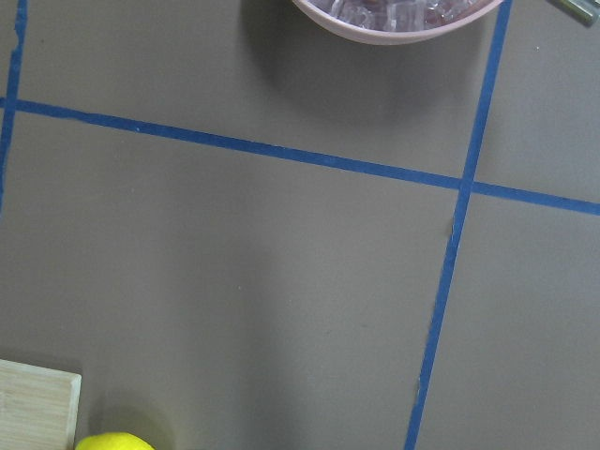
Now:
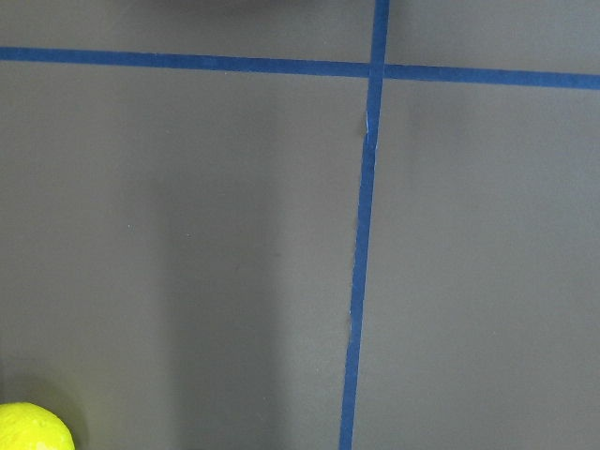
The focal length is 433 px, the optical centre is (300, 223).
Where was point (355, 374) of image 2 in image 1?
[416, 431]
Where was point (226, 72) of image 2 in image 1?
[342, 170]
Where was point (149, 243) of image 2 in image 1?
[255, 304]
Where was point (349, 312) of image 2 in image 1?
[418, 379]
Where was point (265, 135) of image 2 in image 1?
[368, 226]
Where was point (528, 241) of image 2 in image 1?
[569, 335]
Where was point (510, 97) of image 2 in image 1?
[569, 219]
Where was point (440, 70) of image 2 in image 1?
[517, 191]
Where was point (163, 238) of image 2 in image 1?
[268, 301]
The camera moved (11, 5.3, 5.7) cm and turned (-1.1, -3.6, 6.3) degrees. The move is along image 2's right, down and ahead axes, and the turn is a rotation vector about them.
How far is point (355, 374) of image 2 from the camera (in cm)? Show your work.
Match in image 1: (416, 431)
Lens distortion: small
With the camera's turn undone = (416, 431) rotated by (1.1, 3.6, -6.3) degrees = (467, 409)
Parallax in x = 467 - 355 = 112 px
Pixels from centre = 467 - 300 = 167 px
Depth = (focal length × move right - pixels from centre × move ahead) / parallax = (433 × 11 - 167 × 5.7) / 112 = (4763 - 951.9) / 112 = 3811.1 / 112 = 34.0 cm
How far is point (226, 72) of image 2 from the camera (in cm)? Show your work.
Match in image 1: (342, 170)
Lens distortion: small
With the camera's turn undone = (342, 170) rotated by (1.1, 3.6, -6.3) degrees = (363, 155)
Parallax in x = 363 - 226 = 137 px
Pixels from centre = 363 - 300 = 63 px
Depth = (focal length × move right - pixels from centre × move ahead) / parallax = (433 × 11 - 63 × 5.7) / 137 = (4763 - 359.1) / 137 = 4403.9 / 137 = 32.1 cm
